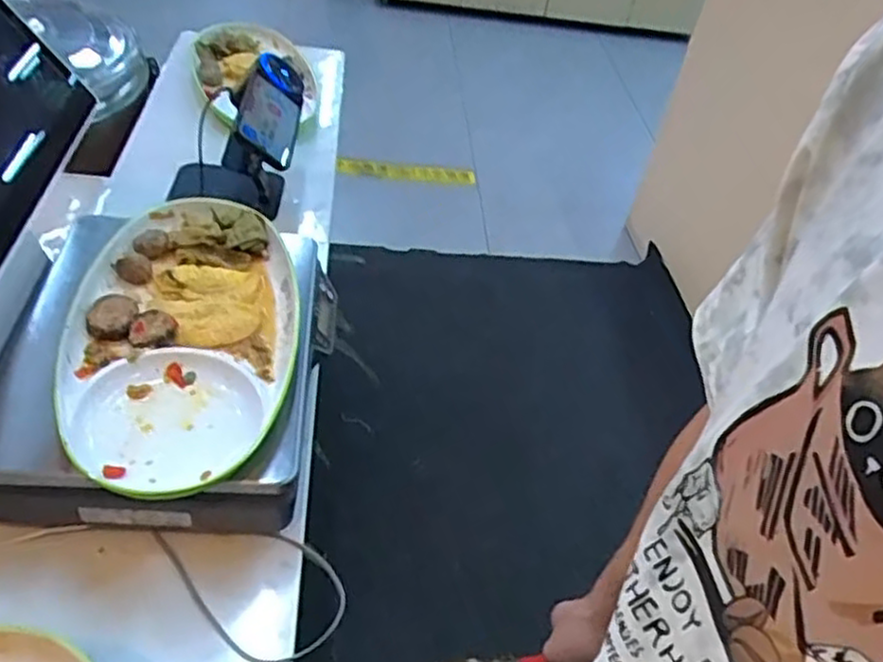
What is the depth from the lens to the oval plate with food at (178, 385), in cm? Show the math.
Edges: (176, 199), (176, 499)
Real size across the line of sight ≈ 27.0 cm
Apparent size = 499 - 199 = 300 px
Focal length ≈ 730 px
Distance from the camera = focal length × real size / apparent size = 730 × 27.0 / 300 = 65.7 cm
